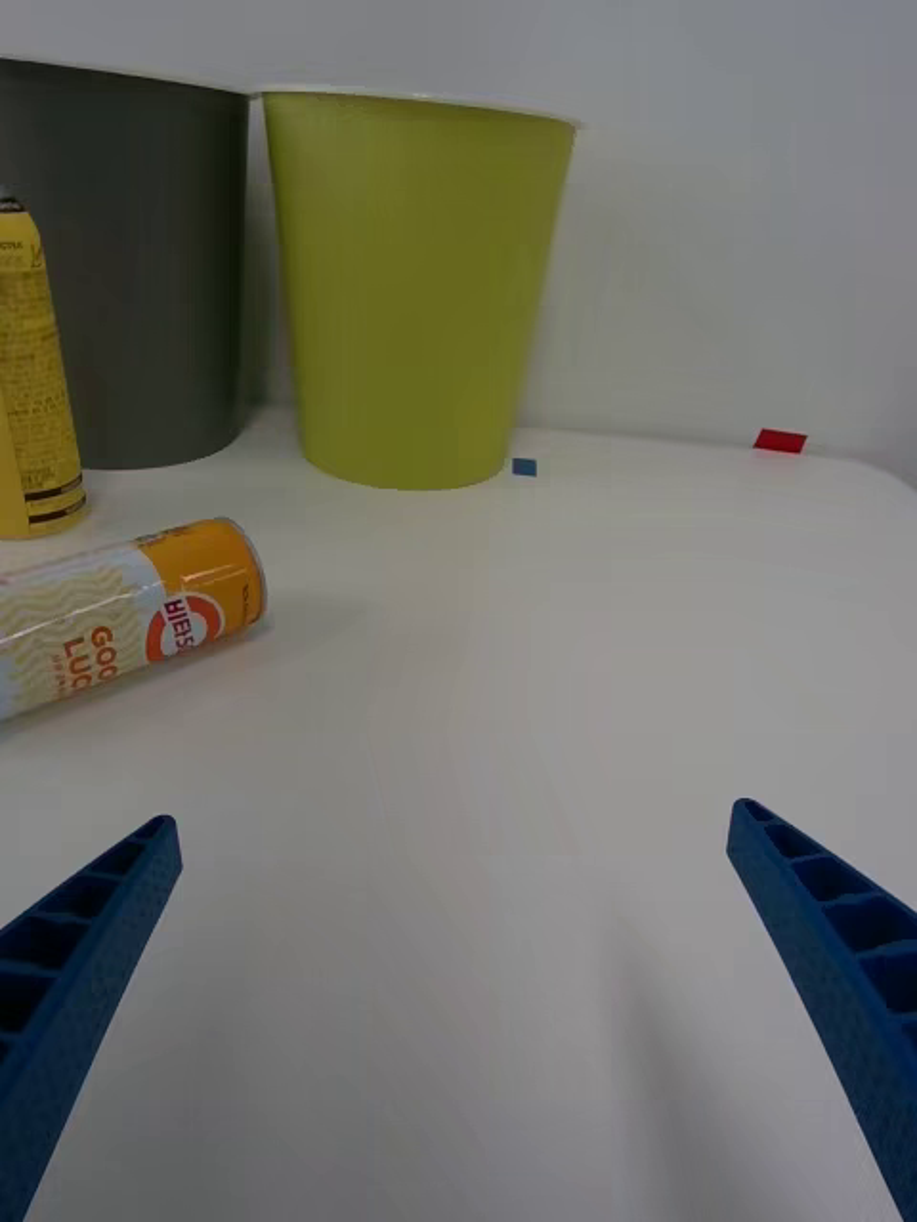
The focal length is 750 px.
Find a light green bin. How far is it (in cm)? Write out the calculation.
Position in the image: (417, 287)
Opposite edges: (389, 487), (420, 102)
Size in the image = √((420 - 389)² + (487 - 102)²) = 386 px
Physical size ≈ 22.4 cm
Distance = focal length × physical size / size in the image = 750 × 22.4 / 386 = 43.5 cm
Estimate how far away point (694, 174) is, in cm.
56.7
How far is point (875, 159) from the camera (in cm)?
56.2
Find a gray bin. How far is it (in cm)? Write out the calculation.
Position in the image: (125, 268)
Opposite edges: (125, 75), (125, 468)
Size in the image = 468 - 75 = 393 px
Physical size ≈ 22.5 cm
Distance = focal length × physical size / size in the image = 750 × 22.5 / 393 = 42.9 cm
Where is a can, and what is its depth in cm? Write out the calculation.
Position in the image: (119, 615)
Opposite edges: (96, 548), (140, 670)
Size in the image = √((140 - 96)² + (670 - 548)²) = 130 px
Physical size ≈ 5.2 cm
Distance = focal length × physical size / size in the image = 750 × 5.2 / 130 = 30.0 cm
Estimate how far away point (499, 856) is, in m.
0.25
